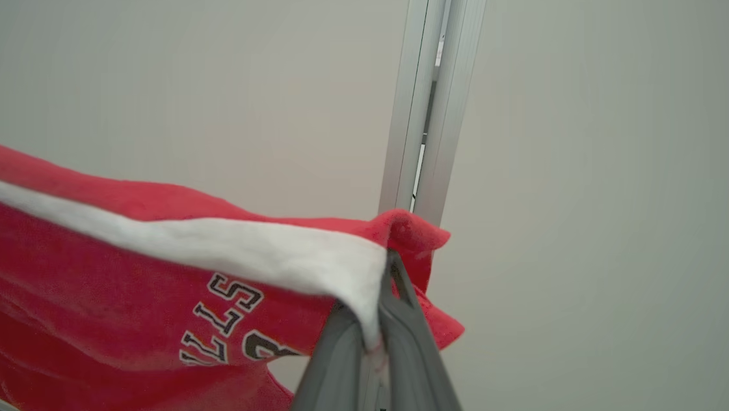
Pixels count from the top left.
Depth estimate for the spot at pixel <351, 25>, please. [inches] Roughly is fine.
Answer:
Roughly 14 inches.
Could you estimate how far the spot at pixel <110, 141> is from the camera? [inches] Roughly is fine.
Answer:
About 19 inches from the camera.
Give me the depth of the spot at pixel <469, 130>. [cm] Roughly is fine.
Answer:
35 centimeters, roughly.
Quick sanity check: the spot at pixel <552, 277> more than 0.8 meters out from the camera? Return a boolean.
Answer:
false
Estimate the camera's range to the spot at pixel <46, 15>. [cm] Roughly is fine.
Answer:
It's roughly 47 centimeters from the lens.
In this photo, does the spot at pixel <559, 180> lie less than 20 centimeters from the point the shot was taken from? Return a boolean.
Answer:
false
